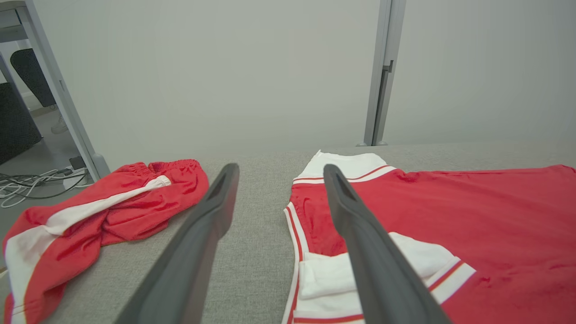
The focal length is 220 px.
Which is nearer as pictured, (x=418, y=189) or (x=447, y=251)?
(x=447, y=251)

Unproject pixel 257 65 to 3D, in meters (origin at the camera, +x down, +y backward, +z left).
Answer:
(-0.267, -0.642, 0.091)

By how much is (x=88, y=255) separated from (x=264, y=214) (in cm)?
20.2

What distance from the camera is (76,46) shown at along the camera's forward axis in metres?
0.615

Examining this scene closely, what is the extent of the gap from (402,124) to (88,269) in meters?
0.813

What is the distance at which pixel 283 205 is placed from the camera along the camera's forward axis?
0.294 meters

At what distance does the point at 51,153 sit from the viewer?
1.347 m

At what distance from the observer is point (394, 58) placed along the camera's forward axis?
0.634m

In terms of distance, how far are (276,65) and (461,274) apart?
0.615m

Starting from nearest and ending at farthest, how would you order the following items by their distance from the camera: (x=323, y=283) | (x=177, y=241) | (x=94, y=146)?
(x=177, y=241) → (x=323, y=283) → (x=94, y=146)

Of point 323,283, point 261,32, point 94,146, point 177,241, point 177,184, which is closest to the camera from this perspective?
point 177,241

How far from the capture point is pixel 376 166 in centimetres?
35.0

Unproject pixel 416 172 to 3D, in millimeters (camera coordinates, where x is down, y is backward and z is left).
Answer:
(25, -332, -195)

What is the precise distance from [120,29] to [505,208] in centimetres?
92.0

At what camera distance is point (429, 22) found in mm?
587

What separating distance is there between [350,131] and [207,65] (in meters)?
0.492

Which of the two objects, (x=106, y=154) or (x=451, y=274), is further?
(x=106, y=154)

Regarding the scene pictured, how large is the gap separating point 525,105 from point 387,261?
0.998 m

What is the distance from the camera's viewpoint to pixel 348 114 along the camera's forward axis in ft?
2.327

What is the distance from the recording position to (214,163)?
1.433 ft

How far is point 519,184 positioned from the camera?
1.000 feet

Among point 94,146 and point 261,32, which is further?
point 94,146

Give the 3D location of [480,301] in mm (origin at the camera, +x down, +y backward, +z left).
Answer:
(124, -177, -162)
